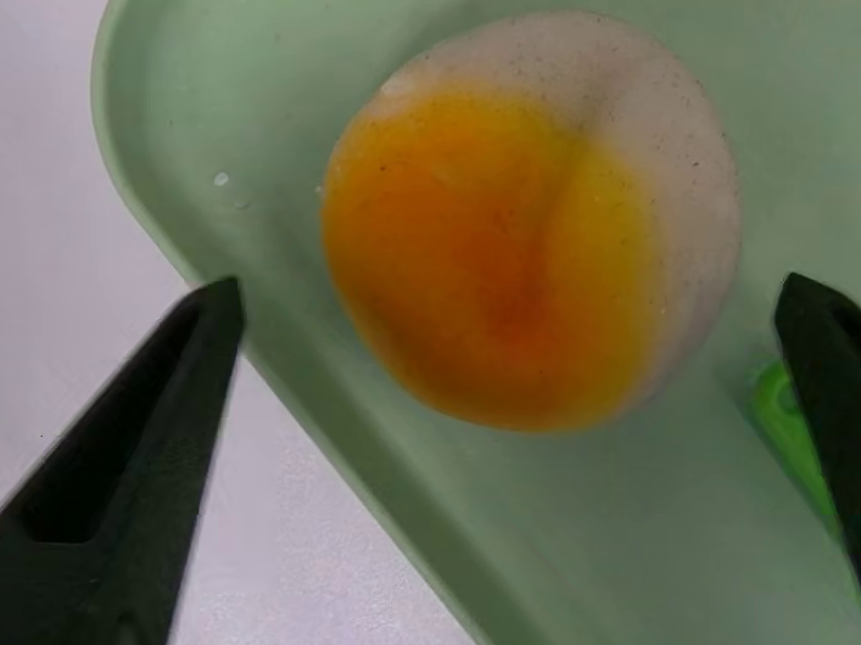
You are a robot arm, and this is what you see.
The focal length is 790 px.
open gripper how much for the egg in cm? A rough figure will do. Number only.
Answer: 6
